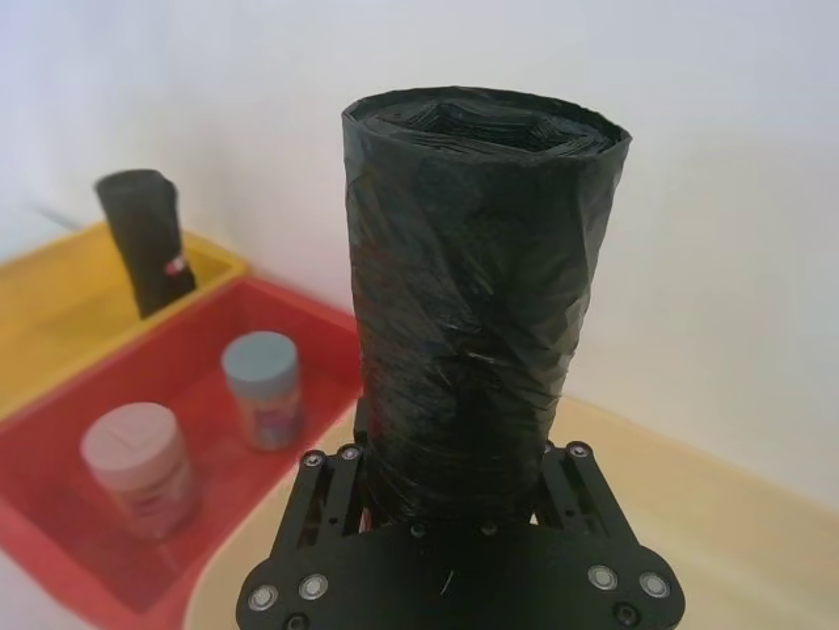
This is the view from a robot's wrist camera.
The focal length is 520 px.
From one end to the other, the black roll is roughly eleven centimetres.
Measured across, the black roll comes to five centimetres.
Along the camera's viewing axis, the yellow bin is forty-nine centimetres out.
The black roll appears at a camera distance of thirty-eight centimetres.
